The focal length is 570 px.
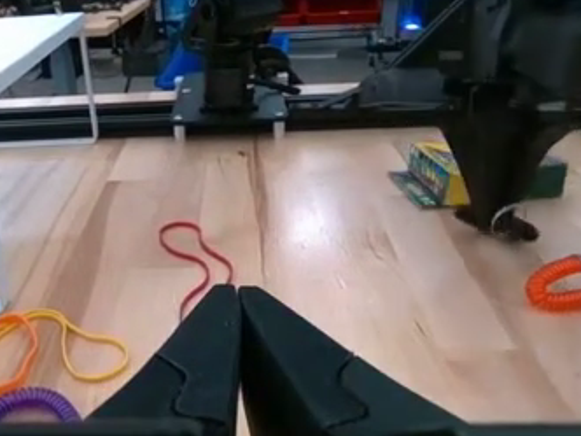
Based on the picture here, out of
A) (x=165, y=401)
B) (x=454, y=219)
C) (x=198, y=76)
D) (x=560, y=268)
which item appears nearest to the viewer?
(x=165, y=401)

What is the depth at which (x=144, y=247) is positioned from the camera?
40.8 centimetres

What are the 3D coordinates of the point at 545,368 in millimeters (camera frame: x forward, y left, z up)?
(314, -127, -77)

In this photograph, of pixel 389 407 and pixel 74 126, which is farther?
pixel 74 126

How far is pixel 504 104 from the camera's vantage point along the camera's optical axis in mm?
378

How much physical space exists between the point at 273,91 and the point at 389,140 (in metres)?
0.147

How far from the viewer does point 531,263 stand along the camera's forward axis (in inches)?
15.89

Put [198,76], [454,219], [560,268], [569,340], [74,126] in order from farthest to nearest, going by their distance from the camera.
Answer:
[198,76] > [74,126] > [454,219] > [560,268] > [569,340]

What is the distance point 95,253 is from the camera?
401 millimetres

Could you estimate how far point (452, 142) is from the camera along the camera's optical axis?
41.3cm

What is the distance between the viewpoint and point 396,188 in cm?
50.8

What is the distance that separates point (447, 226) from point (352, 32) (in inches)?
153.94

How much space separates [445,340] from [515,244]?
0.425 ft

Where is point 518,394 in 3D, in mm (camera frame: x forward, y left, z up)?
(297, -108, -86)

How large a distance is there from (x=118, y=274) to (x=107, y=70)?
7.293 ft

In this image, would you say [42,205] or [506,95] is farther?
[42,205]

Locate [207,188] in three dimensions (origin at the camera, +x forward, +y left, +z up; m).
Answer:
(0.503, 0.075, 0.027)

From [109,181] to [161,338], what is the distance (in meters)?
0.239

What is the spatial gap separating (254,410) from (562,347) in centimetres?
28.6

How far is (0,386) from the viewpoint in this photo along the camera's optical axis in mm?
277

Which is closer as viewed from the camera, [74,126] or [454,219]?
[454,219]

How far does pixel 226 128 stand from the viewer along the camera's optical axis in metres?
0.616

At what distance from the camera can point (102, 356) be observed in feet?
0.999
